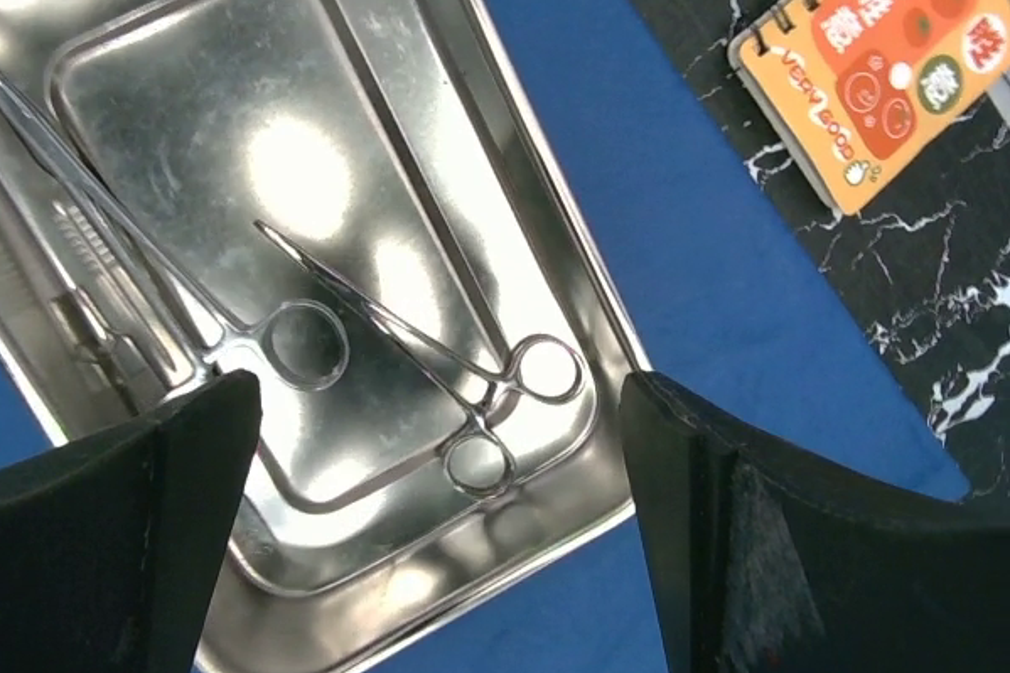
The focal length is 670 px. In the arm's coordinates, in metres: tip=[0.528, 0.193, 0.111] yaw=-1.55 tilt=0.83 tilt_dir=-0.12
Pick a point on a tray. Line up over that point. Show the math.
Tray: at (280, 59)
Spot straight below the gripper: (409, 339)
Gap right in the image ≈ -0.042 m
Gap up in the image ≈ 0.092 m
Image right, in the arm's axes = (cos(yaw), sin(yaw)) = (cos(-1.55), sin(-1.55)) = (0.021, -1.000)
Image up, in the arm's axes = (-sin(yaw), cos(yaw)) = (1.000, 0.021)
Move = gap right * image right + gap up * image up = -0.042 * (0.021, -1.000) + 0.092 * (1.000, 0.021) = (0.091, 0.044) m
Goal = tip + move = (0.528, 0.193) + (0.091, 0.044) = (0.619, 0.237) m
Length of the move = sqrt(0.091^2 + 0.044^2) = 0.101 m
Lined up before the move (within 0.02 m)? 0.101 >= 0.02, so no
